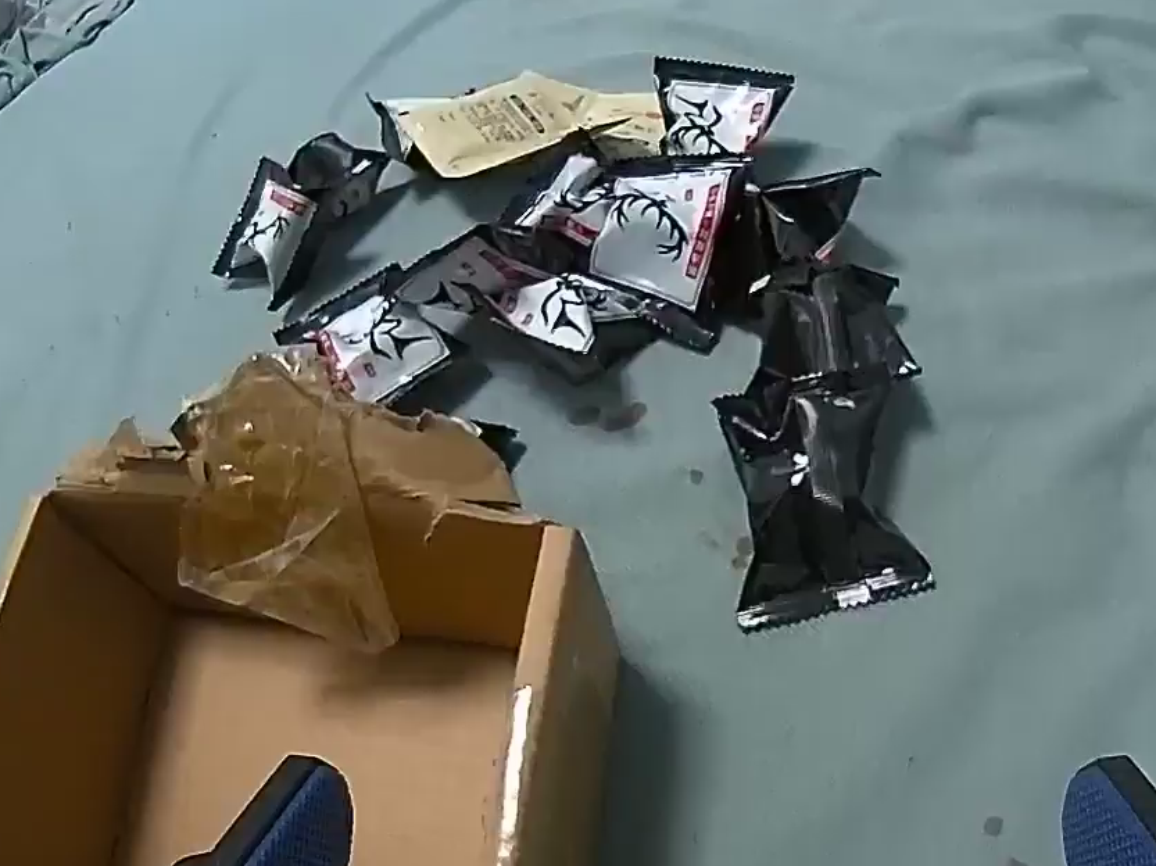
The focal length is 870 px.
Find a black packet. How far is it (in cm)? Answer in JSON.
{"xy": [829, 551], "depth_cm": 23.7}
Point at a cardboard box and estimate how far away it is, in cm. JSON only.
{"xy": [126, 708], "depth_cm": 22.6}
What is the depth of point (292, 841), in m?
0.089
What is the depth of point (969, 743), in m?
0.207
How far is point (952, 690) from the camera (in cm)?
21.5
